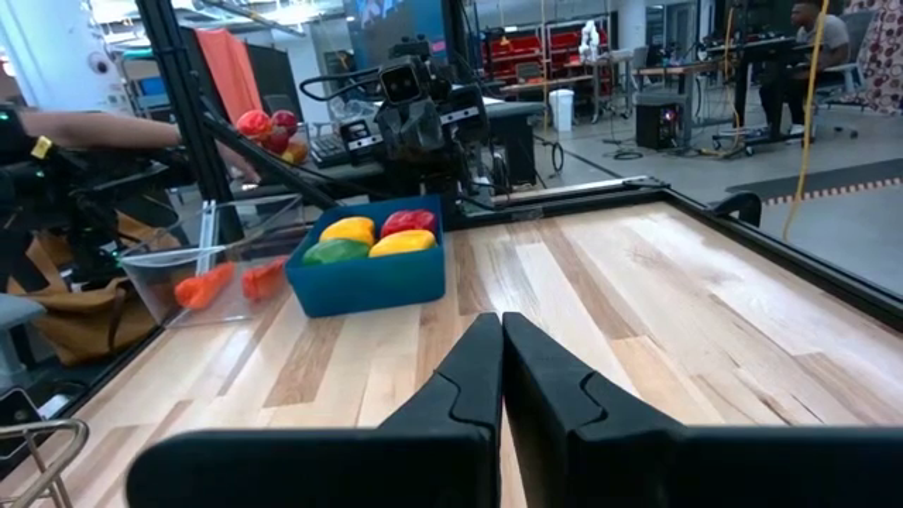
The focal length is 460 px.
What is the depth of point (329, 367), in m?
0.44
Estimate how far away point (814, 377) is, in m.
0.34
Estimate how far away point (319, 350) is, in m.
0.47
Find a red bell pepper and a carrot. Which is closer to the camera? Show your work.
Red bell pepper: at (409, 219), depth ≈ 62.3 cm
Carrot: at (199, 288), depth ≈ 53.4 cm
Comparison: 53.4 < 62.3
Answer: carrot
